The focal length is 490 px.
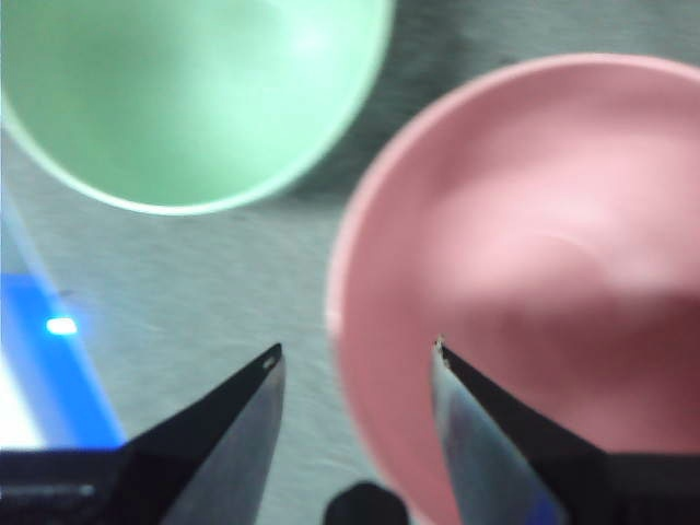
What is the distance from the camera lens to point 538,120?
17.9 cm

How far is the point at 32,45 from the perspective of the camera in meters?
0.201

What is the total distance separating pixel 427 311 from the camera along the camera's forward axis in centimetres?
20.3

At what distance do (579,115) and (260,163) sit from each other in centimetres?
13.4

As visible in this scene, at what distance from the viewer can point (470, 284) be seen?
213 mm

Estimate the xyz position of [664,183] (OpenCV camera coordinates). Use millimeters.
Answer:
(113, -29, 184)

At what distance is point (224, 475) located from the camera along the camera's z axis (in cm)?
8.7

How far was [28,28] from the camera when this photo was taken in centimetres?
20.1

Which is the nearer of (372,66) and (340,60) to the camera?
(372,66)

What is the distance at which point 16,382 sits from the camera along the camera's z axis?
0.840ft

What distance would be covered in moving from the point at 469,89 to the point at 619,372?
0.429ft

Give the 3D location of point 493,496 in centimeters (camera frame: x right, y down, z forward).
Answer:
(2.4, 4.3, 9.0)

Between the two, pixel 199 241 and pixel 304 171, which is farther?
pixel 199 241

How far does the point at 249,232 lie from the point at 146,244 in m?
0.053

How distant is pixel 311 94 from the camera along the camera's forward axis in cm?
23.0

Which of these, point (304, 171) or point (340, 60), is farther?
point (340, 60)

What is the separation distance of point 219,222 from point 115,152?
54 mm

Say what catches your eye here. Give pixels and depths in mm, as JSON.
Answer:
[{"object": "green bowl", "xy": [187, 98], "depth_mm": 238}, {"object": "red bowl", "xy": [525, 284], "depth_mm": 213}]
